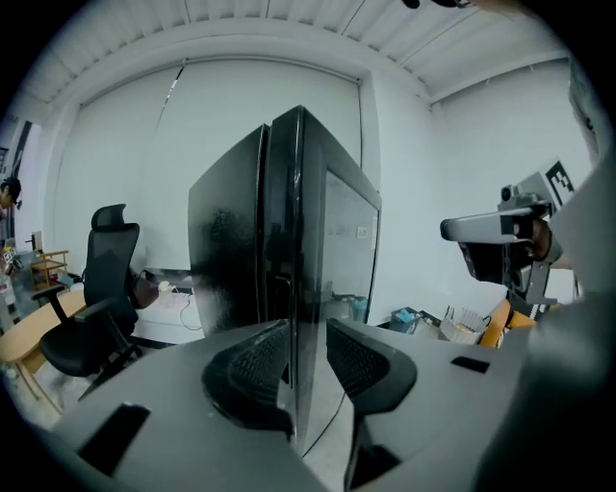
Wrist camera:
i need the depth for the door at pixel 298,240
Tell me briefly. Looking through the camera, the door at pixel 298,240 is about 10.5 cm away.
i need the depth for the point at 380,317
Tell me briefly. Looking through the camera, the point at 380,317 is about 117.8 cm away.
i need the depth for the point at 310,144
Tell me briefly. Looking through the camera, the point at 310,144 is about 10.2 cm away.
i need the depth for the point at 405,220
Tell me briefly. Looking through the camera, the point at 405,220 is about 110.0 cm away.
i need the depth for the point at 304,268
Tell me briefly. Looking through the camera, the point at 304,268 is about 11.0 cm away.
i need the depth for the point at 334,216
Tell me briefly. Looking through the camera, the point at 334,216 is about 13.8 cm away.
